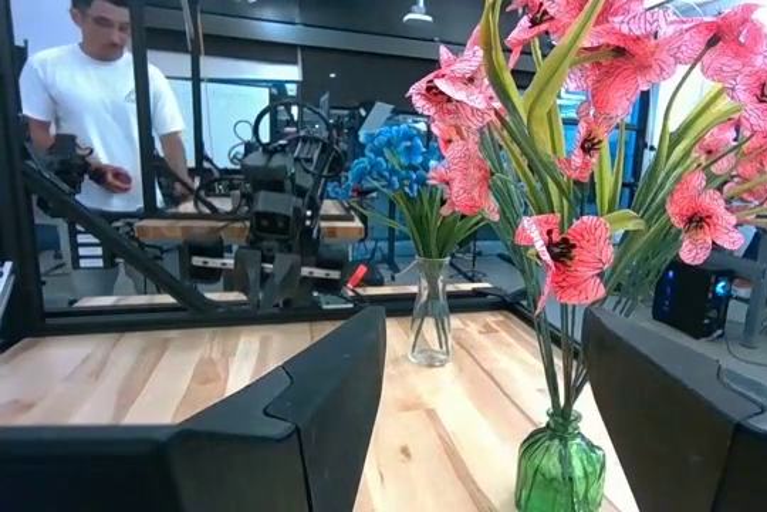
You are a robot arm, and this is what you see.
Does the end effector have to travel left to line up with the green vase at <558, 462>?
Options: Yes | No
No
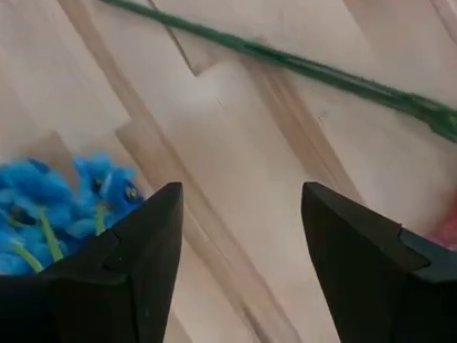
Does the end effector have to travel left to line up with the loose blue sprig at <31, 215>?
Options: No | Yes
Yes
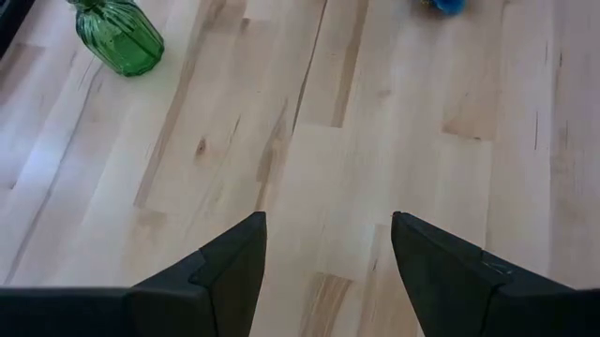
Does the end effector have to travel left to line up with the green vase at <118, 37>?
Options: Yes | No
Yes
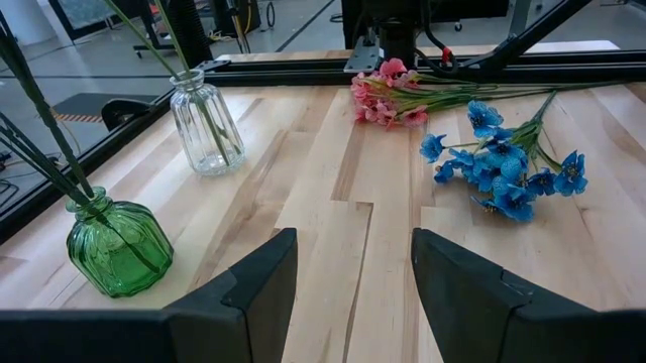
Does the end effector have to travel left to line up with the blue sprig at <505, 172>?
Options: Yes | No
No
